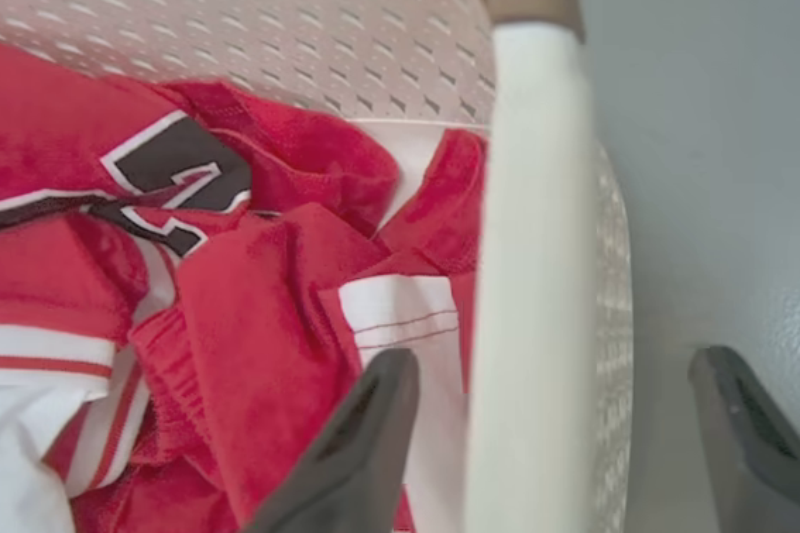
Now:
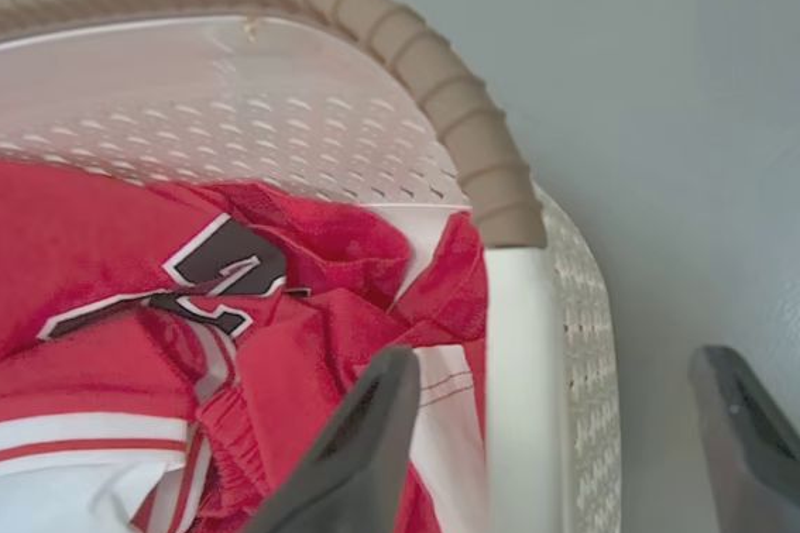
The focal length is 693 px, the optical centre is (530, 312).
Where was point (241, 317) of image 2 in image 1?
[196, 236]
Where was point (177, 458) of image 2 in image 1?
[100, 386]
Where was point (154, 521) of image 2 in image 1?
[76, 463]
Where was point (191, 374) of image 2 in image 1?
[127, 291]
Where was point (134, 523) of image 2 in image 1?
[47, 463]
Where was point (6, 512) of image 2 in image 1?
out of view
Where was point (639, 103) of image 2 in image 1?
[671, 55]
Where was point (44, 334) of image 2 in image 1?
out of view
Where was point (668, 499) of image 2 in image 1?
[662, 503]
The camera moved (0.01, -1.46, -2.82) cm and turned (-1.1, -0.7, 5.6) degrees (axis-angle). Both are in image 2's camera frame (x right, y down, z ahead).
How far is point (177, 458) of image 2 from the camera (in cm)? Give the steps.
Same point in image 1: (100, 386)
Lens distortion: small
Without the rotation = (100, 386) rotated by (1.1, 0.7, -5.6) degrees = (121, 413)
Disparity in x = 121 − 177 = -56 px
Pixels from centre = 121 − 530 = -409 px
Depth = (focal length × move right − pixels from centre × move ahead) ÷ disparity = (693 × 0.01 − (-409) × (-2.82)) ÷ (-56) = (6.93 − 1153.38) ÷ (-56) = -1146.45 ÷ (-56) = 20.5 cm
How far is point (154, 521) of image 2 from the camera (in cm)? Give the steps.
Same point in image 1: (76, 463)
Lens distortion: too large to triangulate
Depth ≈ 21.7 cm
